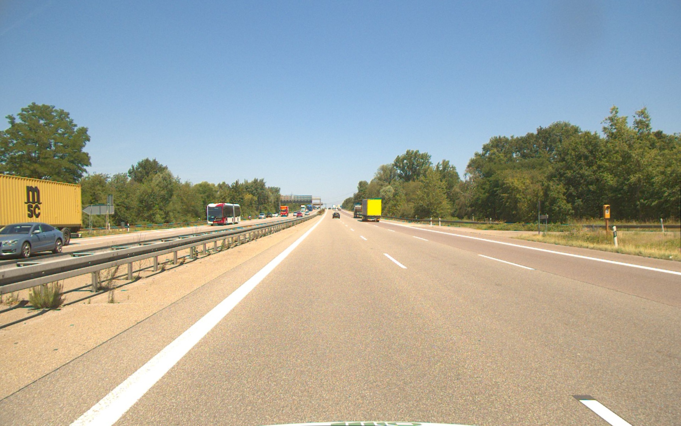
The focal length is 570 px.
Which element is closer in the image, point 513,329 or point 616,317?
point 513,329

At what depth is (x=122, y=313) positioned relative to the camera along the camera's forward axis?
28.8 ft

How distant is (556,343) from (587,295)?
477 centimetres

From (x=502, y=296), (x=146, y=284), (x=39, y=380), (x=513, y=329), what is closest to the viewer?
(x=39, y=380)

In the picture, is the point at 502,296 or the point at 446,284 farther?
the point at 446,284

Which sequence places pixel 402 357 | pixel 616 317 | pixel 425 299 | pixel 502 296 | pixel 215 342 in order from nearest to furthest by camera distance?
pixel 402 357
pixel 215 342
pixel 616 317
pixel 425 299
pixel 502 296

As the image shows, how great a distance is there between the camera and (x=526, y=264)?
711 inches

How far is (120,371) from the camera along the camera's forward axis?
5519mm

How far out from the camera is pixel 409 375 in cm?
545

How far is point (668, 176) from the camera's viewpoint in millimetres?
64336

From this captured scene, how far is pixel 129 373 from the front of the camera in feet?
17.9

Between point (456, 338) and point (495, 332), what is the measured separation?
0.75 m

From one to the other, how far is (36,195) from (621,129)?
209ft

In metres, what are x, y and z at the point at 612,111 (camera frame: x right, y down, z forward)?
(32.57, -11.39, 69.96)

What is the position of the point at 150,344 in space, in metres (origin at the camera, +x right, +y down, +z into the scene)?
(-2.26, 1.49, 6.61)

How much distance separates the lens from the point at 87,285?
1233cm

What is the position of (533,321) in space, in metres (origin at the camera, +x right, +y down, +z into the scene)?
(2.74, 1.56, 8.36)

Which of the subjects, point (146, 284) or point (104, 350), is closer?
point (104, 350)

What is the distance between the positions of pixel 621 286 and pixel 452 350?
7.79 meters

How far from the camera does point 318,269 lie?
15937 mm

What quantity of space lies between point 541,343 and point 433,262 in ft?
38.2

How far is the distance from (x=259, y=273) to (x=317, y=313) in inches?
237

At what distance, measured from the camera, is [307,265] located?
17268 millimetres
